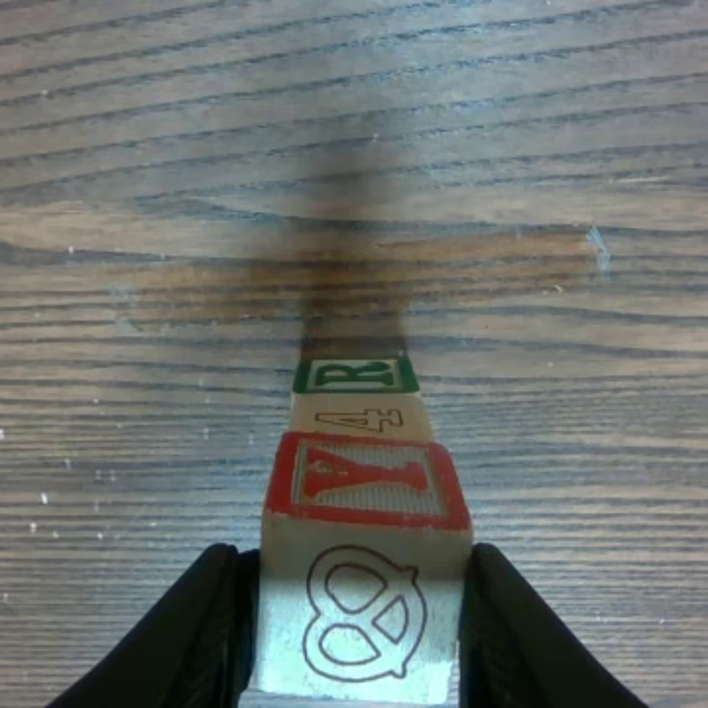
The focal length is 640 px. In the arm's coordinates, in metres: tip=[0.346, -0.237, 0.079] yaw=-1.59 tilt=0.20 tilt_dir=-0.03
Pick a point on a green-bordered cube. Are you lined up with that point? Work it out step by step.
Green-bordered cube: at (323, 374)
Spot straight below the gripper: (331, 582)
Error right in the picture ≈ -0.003 m
Error up in the picture ≈ 0.011 m
Picture right, in the arm's axes = (cos(yaw), sin(yaw)) = (cos(-1.59), sin(-1.59)) = (-0.019, -1.000)
Picture up, in the arm's axes = (-sin(yaw), cos(yaw)) = (1.000, -0.019)
Move = error right × picture right + error up × picture up = -0.003 × (-0.019, -1.000) + 0.011 × (1.000, -0.019) = (0.011, 0.003) m
Target = tip + move = (0.346, -0.237) + (0.011, 0.003) = (0.357, -0.234) m
Length of the move = √(0.011² + 0.003²) = 0.011 m
Lined up (within 0.02 m)? 0.011 < 0.02, so yes
